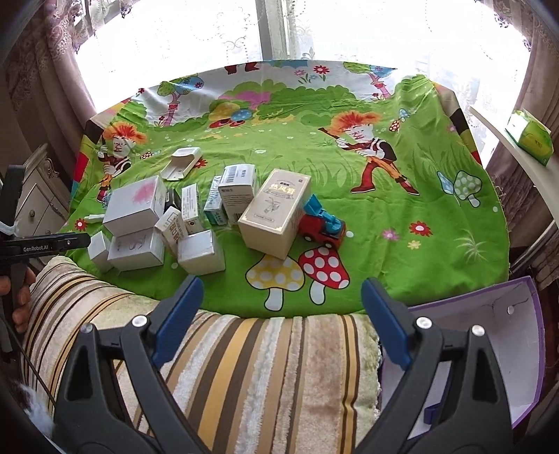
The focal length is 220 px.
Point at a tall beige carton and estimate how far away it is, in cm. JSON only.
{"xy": [268, 226], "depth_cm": 21.6}
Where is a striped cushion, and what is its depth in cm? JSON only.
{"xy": [257, 385], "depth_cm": 10.3}
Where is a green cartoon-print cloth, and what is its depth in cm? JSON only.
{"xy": [389, 164], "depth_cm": 34.9}
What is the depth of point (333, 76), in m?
0.493
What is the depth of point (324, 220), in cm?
24.1
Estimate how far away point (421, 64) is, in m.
0.428
